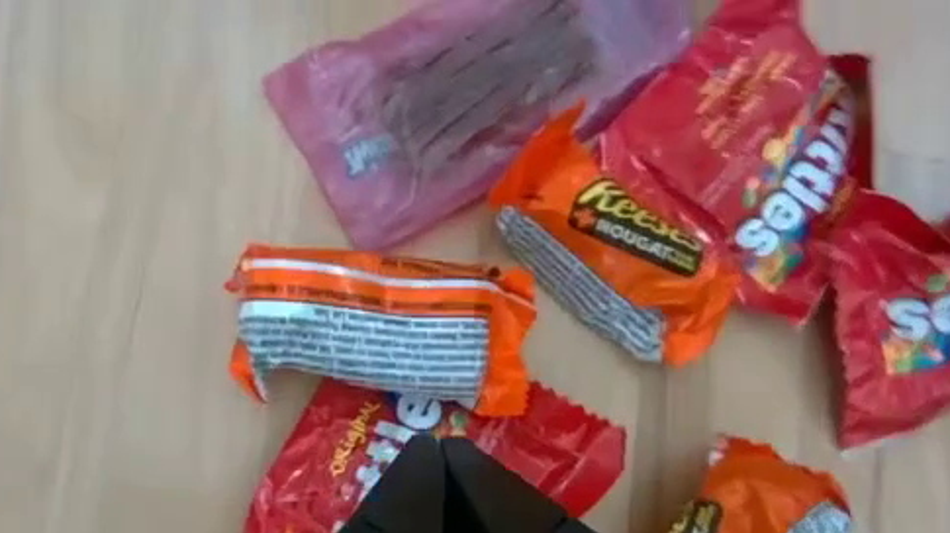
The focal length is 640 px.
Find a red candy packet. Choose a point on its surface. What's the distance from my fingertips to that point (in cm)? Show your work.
Where the fingertips would meet: at (444, 471), depth ≈ 11.0 cm
Red candy packet: at (921, 290), depth ≈ 16.1 cm
Forward = object depth - fingertip depth = 16.1 - 11.0 = 5.1 cm
Right of the fingertips ≈ 12.7 cm
Down from the fingertips ≈ -3.7 cm
Distance = sqrt(forward^2 + right^2 + down^2) = sqrt(5.1^2 + 12.7^2 + (-3.7)^2) = 14.2 cm
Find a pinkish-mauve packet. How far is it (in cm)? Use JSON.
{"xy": [412, 106], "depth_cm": 16.5}
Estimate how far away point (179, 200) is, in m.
0.16
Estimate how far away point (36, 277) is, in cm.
15.0
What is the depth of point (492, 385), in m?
0.14
